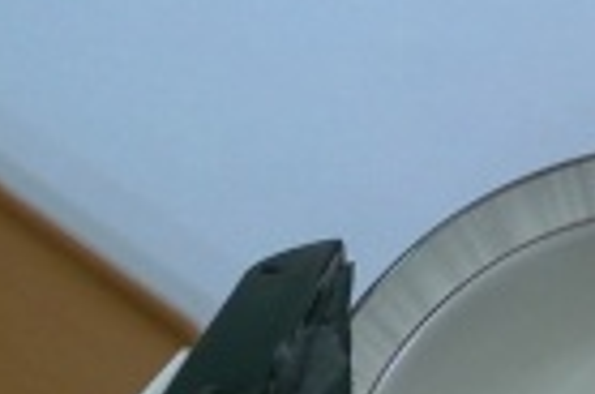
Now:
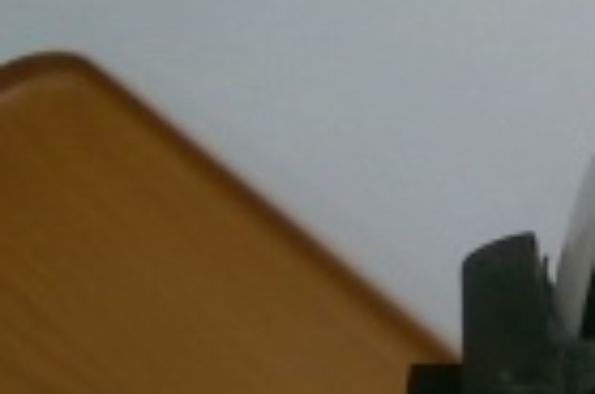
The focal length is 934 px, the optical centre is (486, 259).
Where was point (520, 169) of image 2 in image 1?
out of view
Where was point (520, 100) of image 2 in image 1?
out of view
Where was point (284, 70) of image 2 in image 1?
out of view
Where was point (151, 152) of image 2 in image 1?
out of view
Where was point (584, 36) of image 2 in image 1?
out of view
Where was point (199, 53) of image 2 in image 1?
out of view
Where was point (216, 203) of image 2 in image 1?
out of view
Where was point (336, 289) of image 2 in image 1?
out of view
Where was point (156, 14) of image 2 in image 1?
out of view
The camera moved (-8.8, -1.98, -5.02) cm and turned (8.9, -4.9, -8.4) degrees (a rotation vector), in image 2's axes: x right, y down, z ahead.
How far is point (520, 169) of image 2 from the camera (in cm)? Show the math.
Match in image 1: out of view, so can't triangulate
Estimated depth ≈ 38.9 cm
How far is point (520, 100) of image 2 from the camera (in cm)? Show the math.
Match in image 1: out of view, so can't triangulate
Estimated depth ≈ 41.8 cm
